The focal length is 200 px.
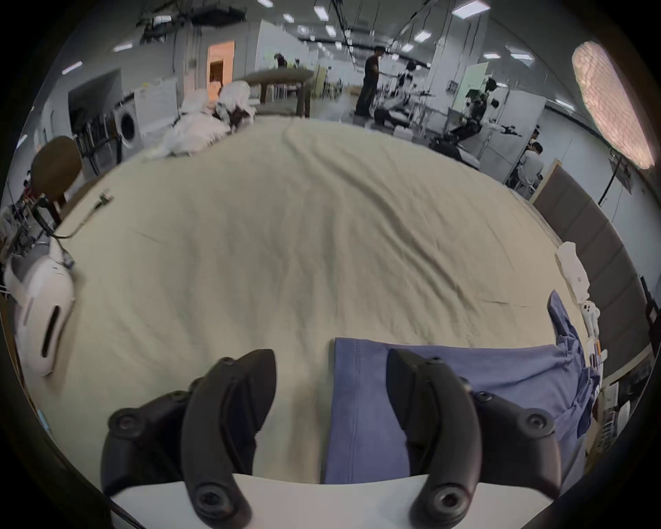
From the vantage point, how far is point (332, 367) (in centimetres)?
14.5

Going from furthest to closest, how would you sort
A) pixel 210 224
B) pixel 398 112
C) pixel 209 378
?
pixel 398 112 → pixel 210 224 → pixel 209 378

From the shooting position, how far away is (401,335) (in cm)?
17.1

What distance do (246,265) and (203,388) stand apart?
148mm

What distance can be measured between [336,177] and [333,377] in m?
0.32

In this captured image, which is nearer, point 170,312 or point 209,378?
point 209,378

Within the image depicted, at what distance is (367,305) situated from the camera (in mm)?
186

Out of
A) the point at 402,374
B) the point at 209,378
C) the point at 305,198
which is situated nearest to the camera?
the point at 209,378

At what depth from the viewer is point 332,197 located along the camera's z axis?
0.956ft

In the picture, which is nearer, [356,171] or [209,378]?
[209,378]

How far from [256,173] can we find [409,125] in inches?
154.31

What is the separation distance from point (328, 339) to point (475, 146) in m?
4.14

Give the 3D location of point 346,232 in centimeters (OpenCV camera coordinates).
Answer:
(1.9, -4.0, 24.4)

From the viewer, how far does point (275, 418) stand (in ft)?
0.37

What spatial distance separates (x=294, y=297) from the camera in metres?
0.18

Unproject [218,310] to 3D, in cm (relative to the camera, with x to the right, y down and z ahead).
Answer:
(-10.3, 4.1, 15.7)

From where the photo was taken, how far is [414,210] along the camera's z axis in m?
0.31

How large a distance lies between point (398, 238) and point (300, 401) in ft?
0.73

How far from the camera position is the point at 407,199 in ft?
1.09

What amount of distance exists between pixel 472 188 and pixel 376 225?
19.97 inches

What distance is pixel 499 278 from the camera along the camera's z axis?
9.87 inches

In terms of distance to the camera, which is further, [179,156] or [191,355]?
[179,156]

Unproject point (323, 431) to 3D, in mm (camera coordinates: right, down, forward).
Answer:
(-5, 125, 111)
